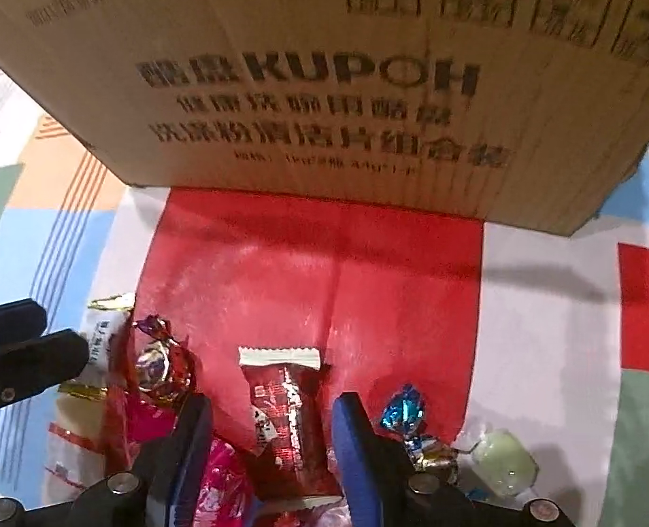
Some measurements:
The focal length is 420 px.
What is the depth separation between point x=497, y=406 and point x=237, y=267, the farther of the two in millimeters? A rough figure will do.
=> ~38 millimeters
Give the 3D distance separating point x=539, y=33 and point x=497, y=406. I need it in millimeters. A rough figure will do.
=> ~132 millimeters
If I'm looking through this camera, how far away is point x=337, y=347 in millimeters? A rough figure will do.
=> ~168 millimeters
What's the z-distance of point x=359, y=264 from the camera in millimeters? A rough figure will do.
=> ~181 millimeters
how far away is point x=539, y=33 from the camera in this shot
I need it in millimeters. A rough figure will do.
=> ~78 millimeters
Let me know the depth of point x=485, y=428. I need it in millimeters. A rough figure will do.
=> ~143 millimeters
